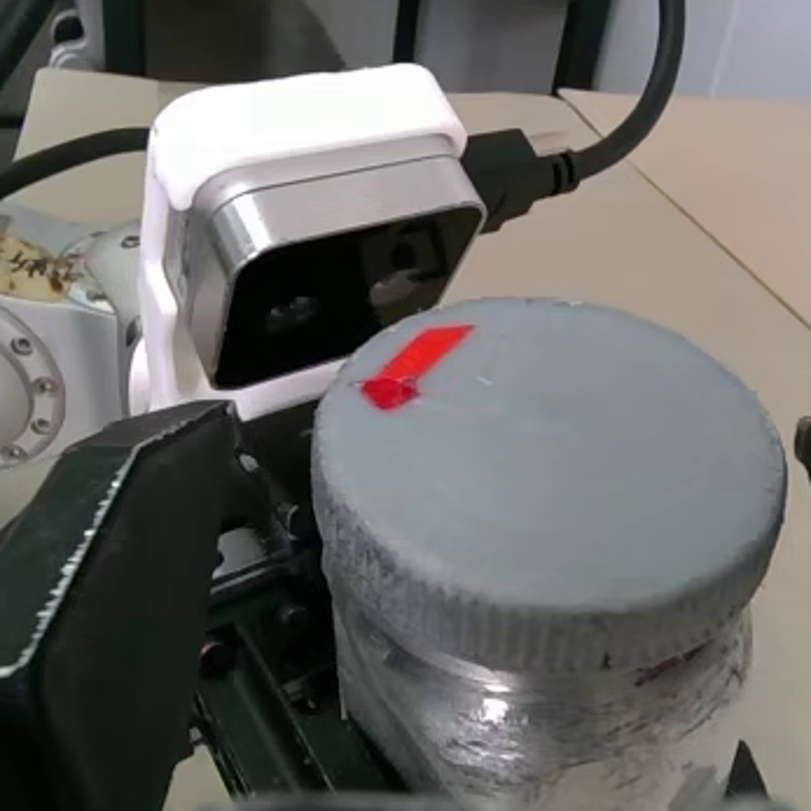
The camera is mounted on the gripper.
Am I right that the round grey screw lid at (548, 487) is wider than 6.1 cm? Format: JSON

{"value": false}

